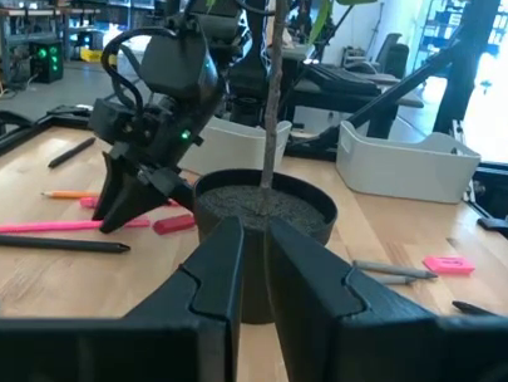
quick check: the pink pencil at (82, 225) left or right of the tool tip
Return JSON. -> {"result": "left"}
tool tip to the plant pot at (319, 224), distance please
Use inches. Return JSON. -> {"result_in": 9.3}
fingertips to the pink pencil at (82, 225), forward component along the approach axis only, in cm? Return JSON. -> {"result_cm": 31.1}
